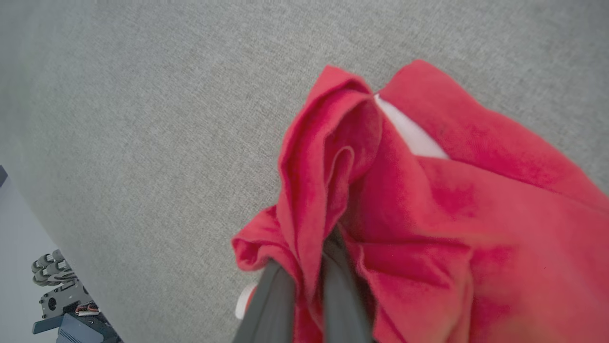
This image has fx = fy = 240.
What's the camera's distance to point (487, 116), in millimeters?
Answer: About 100 millimeters
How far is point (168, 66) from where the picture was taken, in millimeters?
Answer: About 154 millimeters
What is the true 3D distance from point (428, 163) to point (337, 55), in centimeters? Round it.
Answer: About 7 centimeters
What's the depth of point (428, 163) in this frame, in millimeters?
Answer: About 105 millimeters
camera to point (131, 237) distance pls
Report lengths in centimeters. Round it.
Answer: About 16 centimeters
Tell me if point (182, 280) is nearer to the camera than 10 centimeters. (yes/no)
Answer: No
